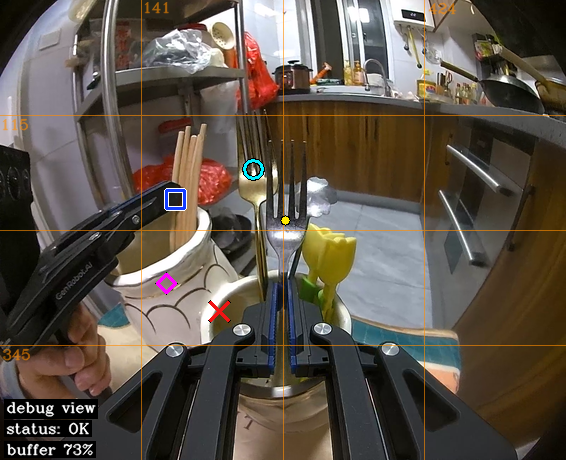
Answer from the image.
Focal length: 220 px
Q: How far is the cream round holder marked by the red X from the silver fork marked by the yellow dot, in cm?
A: 6.6 cm.
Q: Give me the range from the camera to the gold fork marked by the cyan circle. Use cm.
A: 13.9 cm.
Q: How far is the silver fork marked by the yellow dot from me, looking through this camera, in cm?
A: 12.6 cm.
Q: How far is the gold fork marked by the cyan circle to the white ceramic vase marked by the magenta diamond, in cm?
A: 8.8 cm.
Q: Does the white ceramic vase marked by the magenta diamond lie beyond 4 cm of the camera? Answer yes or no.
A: Yes.
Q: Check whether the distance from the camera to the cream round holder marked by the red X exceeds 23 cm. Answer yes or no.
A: No.
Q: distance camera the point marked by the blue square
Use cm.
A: 13.3 cm.
